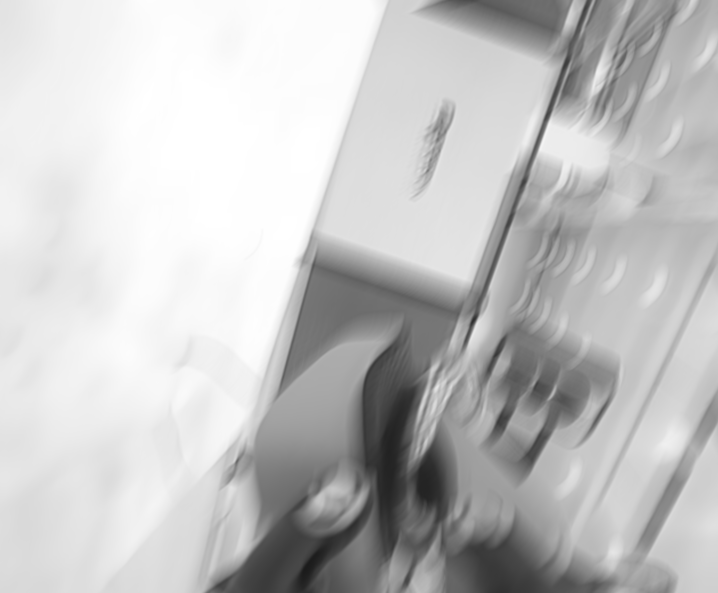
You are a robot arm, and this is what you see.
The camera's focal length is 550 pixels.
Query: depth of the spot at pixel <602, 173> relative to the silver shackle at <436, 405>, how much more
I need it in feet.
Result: Approx. 17.3 ft.
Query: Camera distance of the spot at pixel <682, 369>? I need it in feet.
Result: Approx. 15.5 ft.
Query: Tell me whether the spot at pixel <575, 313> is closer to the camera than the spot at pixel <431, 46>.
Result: No.
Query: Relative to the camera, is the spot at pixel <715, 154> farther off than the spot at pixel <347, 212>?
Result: Yes.
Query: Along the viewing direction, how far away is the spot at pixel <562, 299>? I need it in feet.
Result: Approx. 21.7 ft.
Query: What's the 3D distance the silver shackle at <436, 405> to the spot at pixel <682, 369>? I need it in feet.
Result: Approx. 18.1 ft.
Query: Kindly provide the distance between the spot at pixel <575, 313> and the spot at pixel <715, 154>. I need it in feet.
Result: Approx. 7.6 ft.
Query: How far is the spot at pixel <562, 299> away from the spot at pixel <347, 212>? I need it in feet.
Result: Approx. 14.1 ft.
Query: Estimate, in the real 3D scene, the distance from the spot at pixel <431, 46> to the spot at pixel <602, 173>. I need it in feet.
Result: Approx. 10.5 ft.
